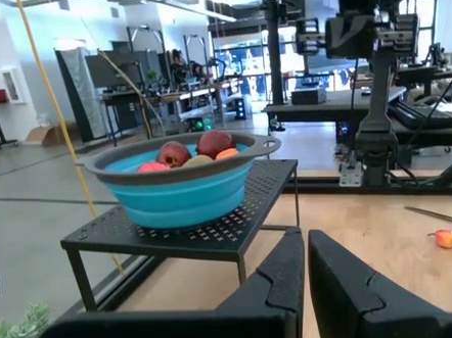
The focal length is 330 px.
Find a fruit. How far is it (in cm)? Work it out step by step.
Pixel: (215, 140)
Opposite edges: (197, 152), (229, 134)
Apparent size = √((229 − 197)² + (152 − 134)²) = 37 px
True size ≈ 4.8 cm
Distance = focal length × true size / apparent size = 330 × 4.8 / 37 = 42.8 cm
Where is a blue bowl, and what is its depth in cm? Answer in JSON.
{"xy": [174, 198], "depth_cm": 32.8}
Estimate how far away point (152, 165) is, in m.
0.402
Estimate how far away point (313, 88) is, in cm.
125.1
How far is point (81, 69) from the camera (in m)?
5.117
